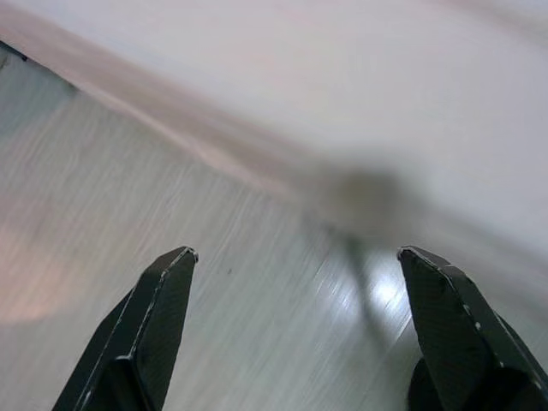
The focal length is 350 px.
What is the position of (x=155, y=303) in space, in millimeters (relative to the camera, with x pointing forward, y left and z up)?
(79, 28, -23)

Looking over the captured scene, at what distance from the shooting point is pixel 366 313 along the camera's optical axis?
53.4 cm

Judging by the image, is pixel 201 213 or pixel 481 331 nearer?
pixel 481 331

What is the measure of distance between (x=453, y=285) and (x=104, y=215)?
2.111 feet

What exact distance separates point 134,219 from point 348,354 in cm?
42.1

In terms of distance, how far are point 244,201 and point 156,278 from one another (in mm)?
504

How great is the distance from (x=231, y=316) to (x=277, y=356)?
9.9cm

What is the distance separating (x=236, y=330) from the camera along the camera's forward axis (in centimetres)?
57.3

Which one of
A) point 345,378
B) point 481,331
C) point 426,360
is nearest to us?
point 481,331

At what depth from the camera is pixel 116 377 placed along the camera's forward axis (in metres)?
0.065

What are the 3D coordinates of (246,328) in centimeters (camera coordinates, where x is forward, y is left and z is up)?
(57.0, 5.1, -20.4)

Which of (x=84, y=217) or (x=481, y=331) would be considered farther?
(x=84, y=217)

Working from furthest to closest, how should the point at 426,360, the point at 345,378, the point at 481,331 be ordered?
the point at 345,378 > the point at 426,360 > the point at 481,331

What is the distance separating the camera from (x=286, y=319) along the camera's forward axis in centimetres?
55.8

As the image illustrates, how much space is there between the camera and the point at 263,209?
1.898 feet

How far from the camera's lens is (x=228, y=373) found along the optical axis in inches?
22.30

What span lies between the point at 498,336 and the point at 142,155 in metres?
0.630

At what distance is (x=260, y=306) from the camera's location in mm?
569

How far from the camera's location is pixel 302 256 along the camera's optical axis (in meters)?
0.560

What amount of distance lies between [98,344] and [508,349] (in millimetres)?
79

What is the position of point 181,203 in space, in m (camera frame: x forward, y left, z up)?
(0.599, 0.165, 0.002)

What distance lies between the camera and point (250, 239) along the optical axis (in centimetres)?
58.3

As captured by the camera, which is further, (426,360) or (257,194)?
(257,194)
